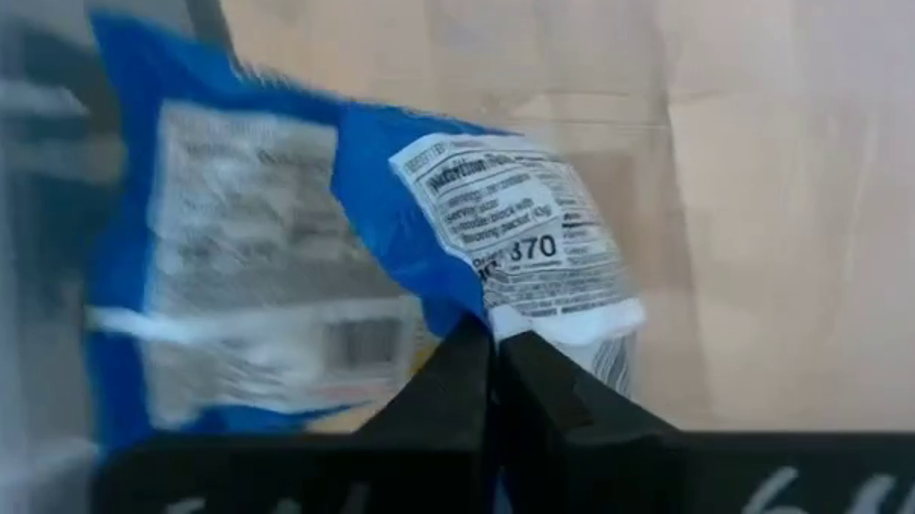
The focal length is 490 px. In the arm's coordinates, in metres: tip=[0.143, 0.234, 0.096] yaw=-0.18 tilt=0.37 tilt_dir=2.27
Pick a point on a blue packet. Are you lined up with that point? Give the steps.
Blue packet: at (463, 257)
Where the gripper would land: (541, 254)
Gap right in the image ≈ -0.005 m
Gap up in the image ≈ 0.016 m
Image right, in the arm's axes = (cos(yaw), sin(yaw)) = (cos(-0.18), sin(-0.18)) = (0.984, -0.179)
Image up, in the arm's axes = (-sin(yaw), cos(yaw)) = (0.179, 0.984)
Move = gap right × image right + gap up × image up = -0.005 × (0.984, -0.179) + 0.016 × (0.179, 0.984) = (-0.002, 0.017) m
Goal = tip + move = (0.143, 0.234) + (-0.002, 0.017) = (0.141, 0.251) m
Distance to move = √((-0.002)² + 0.017²) = 0.017 m
Lined up (within 0.02 m)? 0.017 < 0.02, so yes
